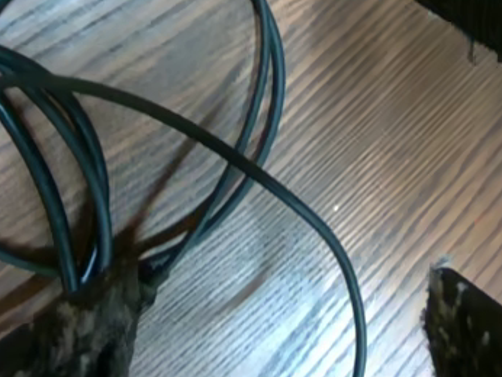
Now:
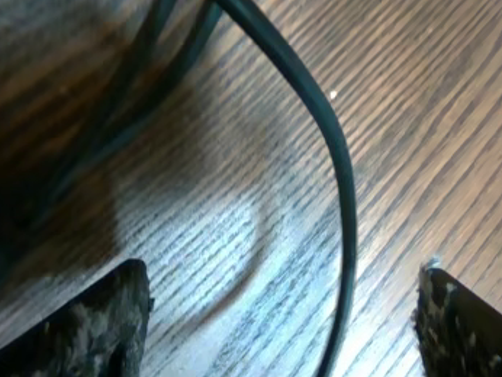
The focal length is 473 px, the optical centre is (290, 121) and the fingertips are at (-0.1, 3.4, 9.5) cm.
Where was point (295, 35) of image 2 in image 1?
[309, 172]
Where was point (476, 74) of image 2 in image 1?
[446, 189]
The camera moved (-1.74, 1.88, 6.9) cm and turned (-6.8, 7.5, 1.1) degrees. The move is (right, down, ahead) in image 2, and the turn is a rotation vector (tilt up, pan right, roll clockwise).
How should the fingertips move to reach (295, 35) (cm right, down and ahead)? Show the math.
Match in image 1: (309, 172)
Lens distortion: small
Without the rotation = (309, 172) rotated by (6.8, -7.5, -1.1) degrees = (247, 116)
Disparity in y = 116 - 35 = 81 px
Pixels from centre = 116 - 121 = -5 px
Depth = (focal length * move down - pixels from centre * move ahead) / disparity = (473 * 1.88 - (-5) * 6.9) / 81 = (889.24 - (-34.5)) / 81 = 923.74 / 81 = 11.4 cm
Right of the camera = (x - centre x) * depth / focal length = (295 - 290) * 11.4 / 473 = 0.1 cm
Down from the camera = (y - centre y) * depth / focal length = (35 - 121) * 11.4 / 473 = -2.1 cm
From the fingertips = (right, down, depth) - fingertips = (0.1, -2.1, 11.4) - (-0.1, 3.4, 9.5) = (0.2, -5.5, 1.9) cm
If I closed now, would that point be between the fingertips? no
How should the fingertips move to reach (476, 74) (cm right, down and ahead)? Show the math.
Match in image 1: (446, 189)
Lens distortion: small
Without the rotation = (446, 189) rotated by (6.8, -7.5, -1.1) degrees = (379, 129)
Disparity in x = 379 - 476 = -97 px
Pixels from centre = 379 - 290 = 89 px
Depth = (focal length * move right - pixels from centre * move ahead) / disparity = (473 * (-1.74) - 89 * 6.9) / (-97) = (-823.02 - 614.1) / (-97) = -1437.12 / (-97) = 14.8 cm
Right of the camera = (x - centre x) * depth / focal length = (476 - 290) * 14.8 / 473 = 5.8 cm
Down from the camera = (y - centre y) * depth / focal length = (74 - 121) * 14.8 / 473 = -1.5 cm
From the fingertips = (right, down, depth) - fingertips = (5.8, -1.5, 14.8) - (-0.1, 3.4, 9.5) = (5.9, -4.9, 5.3) cm
If I closed now, would that point be between the fingertips? no
